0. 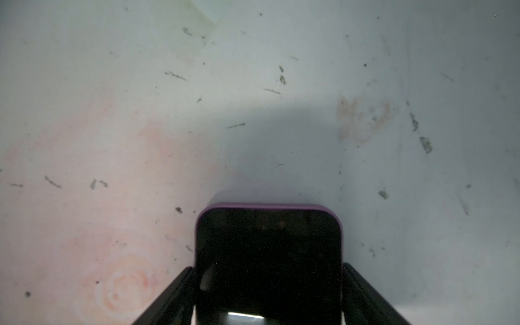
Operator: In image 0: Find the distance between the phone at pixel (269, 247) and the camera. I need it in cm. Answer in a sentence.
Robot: The camera depth at the phone at pixel (269, 247) is 8.6 cm.
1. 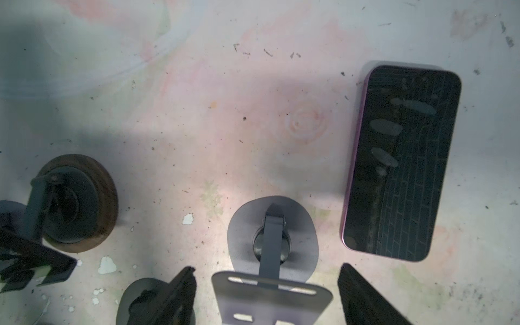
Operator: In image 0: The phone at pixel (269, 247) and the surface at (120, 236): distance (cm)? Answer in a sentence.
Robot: The distance of the phone at pixel (269, 247) from the surface at (120, 236) is about 8.0 cm.
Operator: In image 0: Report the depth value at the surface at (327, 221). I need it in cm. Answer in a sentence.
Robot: The estimated depth of the surface at (327, 221) from the camera is 8.5 cm.
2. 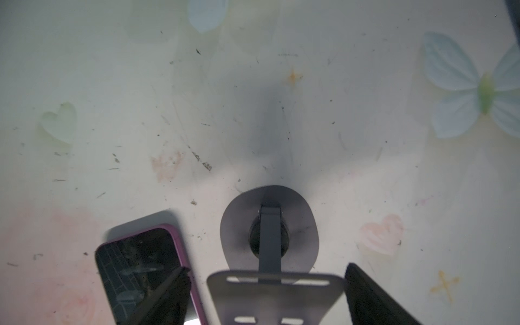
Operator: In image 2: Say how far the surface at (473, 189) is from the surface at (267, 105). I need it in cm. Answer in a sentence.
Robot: The segment joining the surface at (473, 189) and the surface at (267, 105) has a length of 18.8 cm.
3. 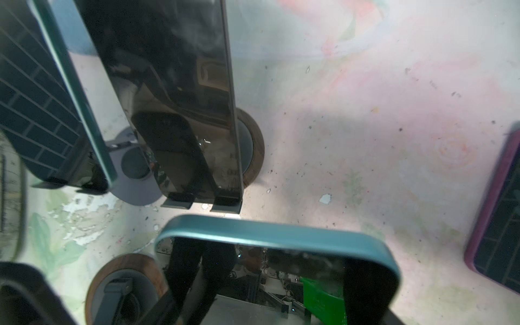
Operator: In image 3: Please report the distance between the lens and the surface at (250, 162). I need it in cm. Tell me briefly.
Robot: The surface at (250, 162) is at a depth of 19.0 cm.
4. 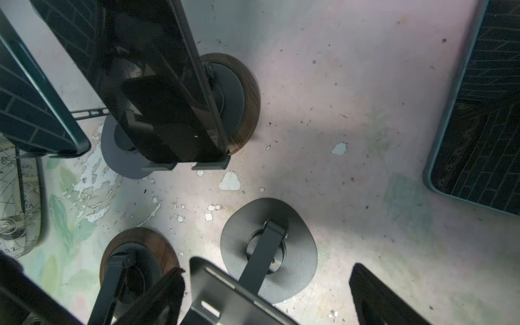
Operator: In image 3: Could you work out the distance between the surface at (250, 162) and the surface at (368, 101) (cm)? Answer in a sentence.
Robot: The Euclidean distance from the surface at (250, 162) to the surface at (368, 101) measures 14.2 cm.
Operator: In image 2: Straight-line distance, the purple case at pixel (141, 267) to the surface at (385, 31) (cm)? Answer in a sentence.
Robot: As the crow flies, the purple case at pixel (141, 267) to the surface at (385, 31) is 27.6 cm.
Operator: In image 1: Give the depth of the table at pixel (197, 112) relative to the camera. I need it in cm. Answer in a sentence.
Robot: The table at pixel (197, 112) lies at roughly 17.5 cm from the camera.
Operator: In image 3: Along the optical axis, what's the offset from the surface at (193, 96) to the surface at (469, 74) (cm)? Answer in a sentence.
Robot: The distance from the camera to the surface at (469, 74) exceeds that to the surface at (193, 96) by 9.7 cm.
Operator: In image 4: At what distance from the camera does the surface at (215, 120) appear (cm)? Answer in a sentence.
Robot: The surface at (215, 120) lies at roughly 10.6 cm from the camera.
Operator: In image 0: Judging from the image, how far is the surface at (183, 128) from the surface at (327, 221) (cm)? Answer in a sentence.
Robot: The surface at (327, 221) lies at a distance from the surface at (183, 128) of about 8.4 cm.
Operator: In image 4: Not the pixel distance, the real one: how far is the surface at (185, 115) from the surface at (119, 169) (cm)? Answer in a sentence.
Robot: A string stretched from the surface at (185, 115) to the surface at (119, 169) would measure 14.6 cm.
